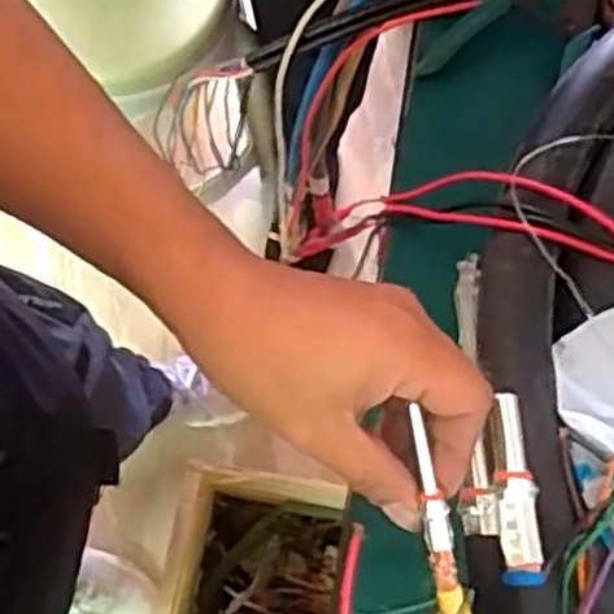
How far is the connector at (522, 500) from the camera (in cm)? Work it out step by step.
Opposite edges: (503, 393), (525, 583)
Physical size ≈ 7.8 cm
Size in pixels = √((525 - 503)² + (583 - 393)²) = 191 px
Focal length ≈ 900 px
Distance = focal length × physical size / size in pixels = 900 × 7.8 / 191 = 36.8 cm
